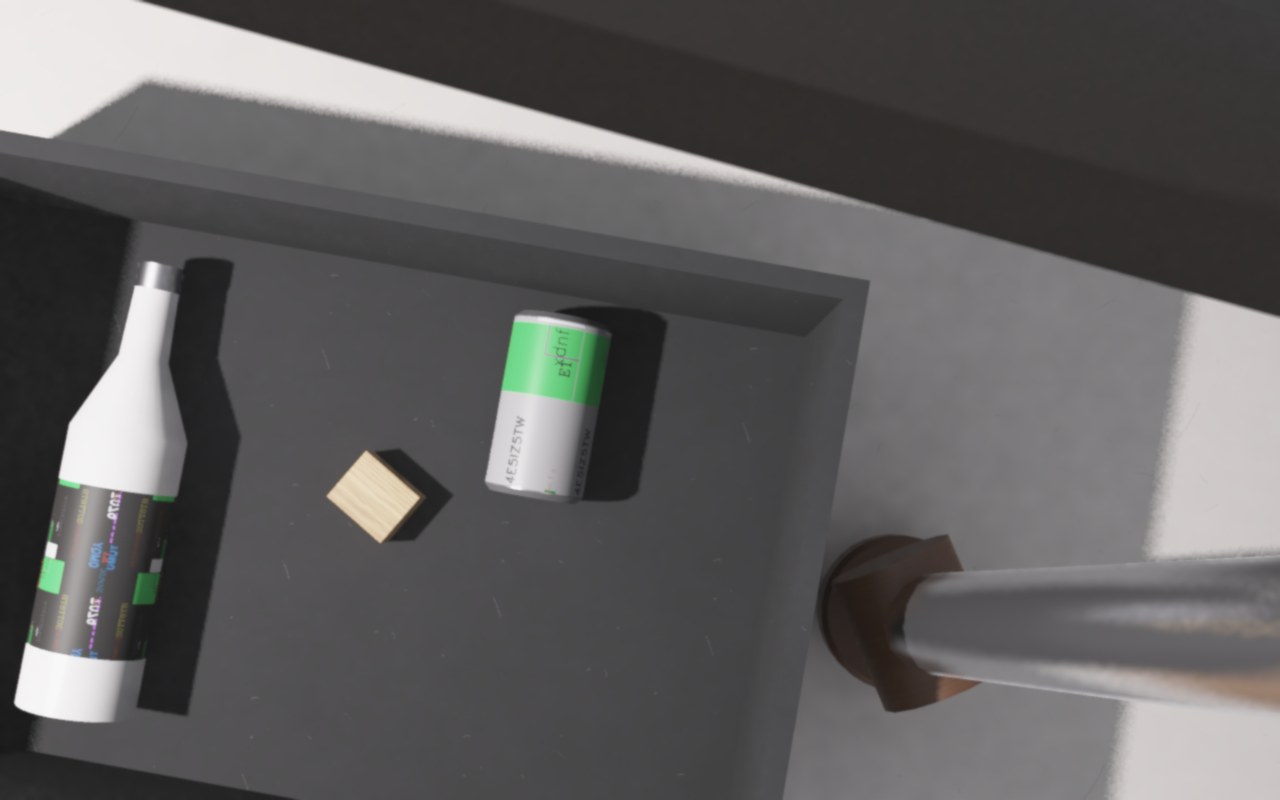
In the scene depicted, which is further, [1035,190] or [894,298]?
[1035,190]

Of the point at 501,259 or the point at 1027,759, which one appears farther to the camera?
the point at 1027,759

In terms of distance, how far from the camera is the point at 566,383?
100.3cm

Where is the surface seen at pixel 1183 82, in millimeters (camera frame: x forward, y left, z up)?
(1134, -402, 235)

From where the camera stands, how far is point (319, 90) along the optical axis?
42.66 inches

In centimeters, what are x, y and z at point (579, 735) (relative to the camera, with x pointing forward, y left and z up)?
(105.3, 4.2, -23.1)

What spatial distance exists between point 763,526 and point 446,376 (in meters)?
0.244

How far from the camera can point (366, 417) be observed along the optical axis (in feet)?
3.501

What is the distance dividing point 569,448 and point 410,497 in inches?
4.65

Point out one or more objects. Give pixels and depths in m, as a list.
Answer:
- bottle (110, 525): 0.991 m

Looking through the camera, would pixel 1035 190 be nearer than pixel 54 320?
No

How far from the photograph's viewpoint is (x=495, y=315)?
3.512 ft

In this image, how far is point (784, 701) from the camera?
33.02 inches

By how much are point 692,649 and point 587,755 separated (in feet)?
0.335

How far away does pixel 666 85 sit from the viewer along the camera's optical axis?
61.11 inches

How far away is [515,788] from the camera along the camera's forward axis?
1.052 m

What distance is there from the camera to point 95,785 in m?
0.995

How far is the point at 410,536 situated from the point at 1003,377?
0.427 metres
